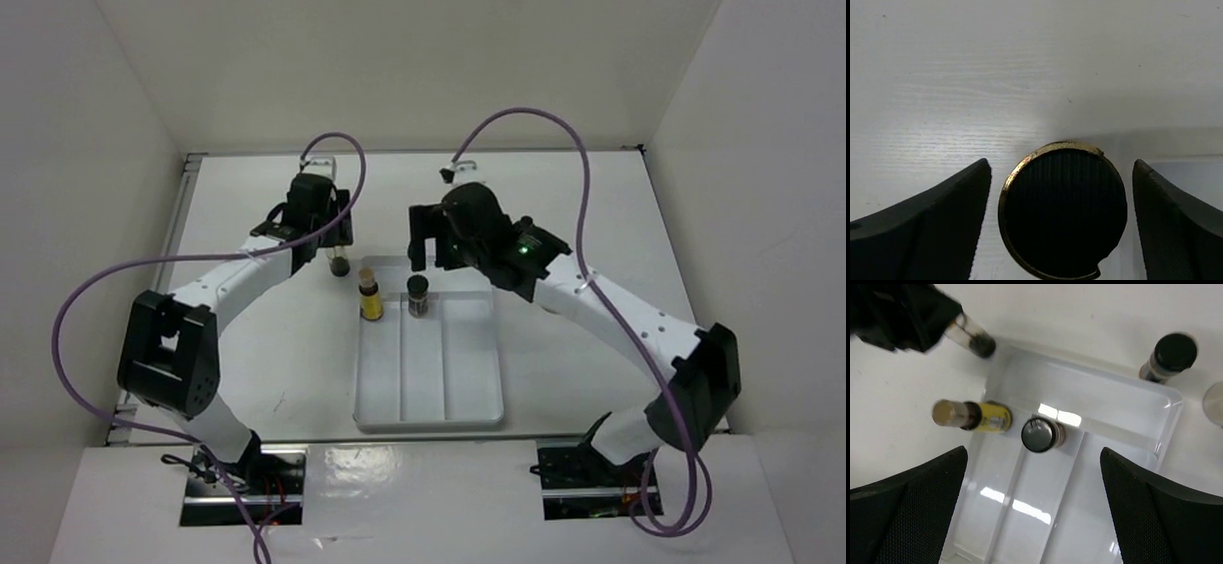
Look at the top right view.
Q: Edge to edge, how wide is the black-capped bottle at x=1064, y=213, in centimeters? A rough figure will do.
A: About 4 cm
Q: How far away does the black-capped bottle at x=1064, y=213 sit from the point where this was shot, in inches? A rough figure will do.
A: About 4 in
